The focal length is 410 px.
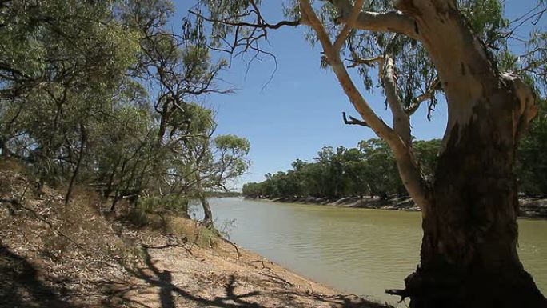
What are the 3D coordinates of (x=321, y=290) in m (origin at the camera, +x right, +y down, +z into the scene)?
(0.60, 1.71, 5.19)

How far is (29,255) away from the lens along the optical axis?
10.8 feet

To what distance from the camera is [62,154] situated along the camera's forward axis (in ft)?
21.6

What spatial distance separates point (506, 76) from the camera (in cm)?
298

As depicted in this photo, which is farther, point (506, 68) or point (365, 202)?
point (365, 202)

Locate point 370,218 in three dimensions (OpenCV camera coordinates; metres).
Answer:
(5.26, 3.46, 22.39)

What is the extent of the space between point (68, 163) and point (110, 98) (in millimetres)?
1802

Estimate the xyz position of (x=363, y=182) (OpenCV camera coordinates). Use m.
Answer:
(8.71, 2.79, 40.06)

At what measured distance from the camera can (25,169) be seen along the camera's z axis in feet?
18.0

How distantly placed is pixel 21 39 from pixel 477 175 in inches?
158

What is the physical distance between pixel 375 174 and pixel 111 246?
32448 mm

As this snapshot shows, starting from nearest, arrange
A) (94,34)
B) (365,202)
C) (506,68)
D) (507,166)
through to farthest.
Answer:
1. (507,166)
2. (94,34)
3. (506,68)
4. (365,202)

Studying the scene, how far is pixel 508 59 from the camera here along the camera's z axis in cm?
543

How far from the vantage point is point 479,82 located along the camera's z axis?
115 inches

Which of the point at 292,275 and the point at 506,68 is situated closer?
the point at 506,68

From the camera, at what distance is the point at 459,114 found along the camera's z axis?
117 inches

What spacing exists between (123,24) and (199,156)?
133 inches

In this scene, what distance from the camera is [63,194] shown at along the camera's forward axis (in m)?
5.59

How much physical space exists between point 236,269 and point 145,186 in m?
2.90

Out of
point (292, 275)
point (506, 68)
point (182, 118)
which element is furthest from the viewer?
point (182, 118)

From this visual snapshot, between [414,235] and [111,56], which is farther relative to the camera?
[414,235]

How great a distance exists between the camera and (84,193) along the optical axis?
5.96 m

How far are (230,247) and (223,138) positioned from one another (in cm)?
568
